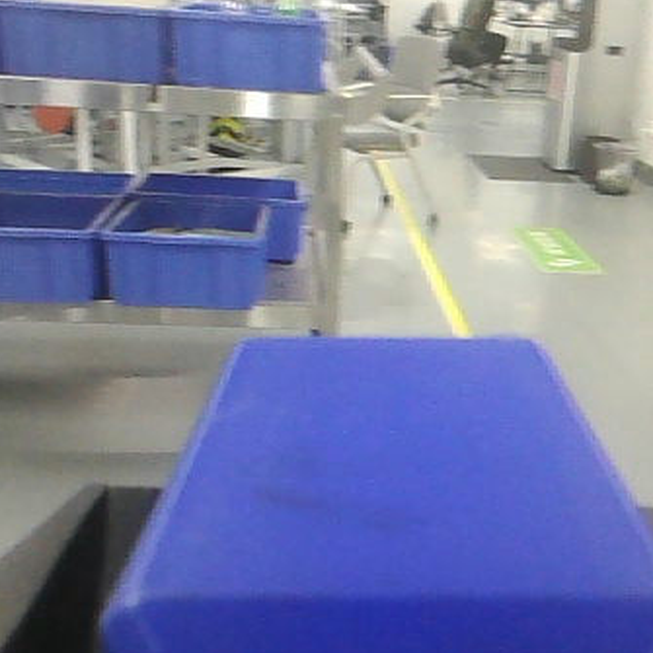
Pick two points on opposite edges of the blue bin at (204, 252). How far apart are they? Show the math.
Physical span ≈ 26.4 cm
Endpoints: (107, 248), (263, 255)
Span in pixels = √((263 − 107)² + (255 − 248)²) = 156 px
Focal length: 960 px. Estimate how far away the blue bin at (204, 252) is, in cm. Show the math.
Distance = focal length × physical span ÷ span in pixels = 960 × 26.4 ÷ 156 = 162.5 cm
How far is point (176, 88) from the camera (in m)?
1.631
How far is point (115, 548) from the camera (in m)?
0.099
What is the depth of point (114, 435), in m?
2.315
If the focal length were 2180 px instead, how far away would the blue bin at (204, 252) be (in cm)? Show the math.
Distance = focal length × physical span ÷ span in pixels = 2180 × 26.4 ÷ 156 = 368.9 cm
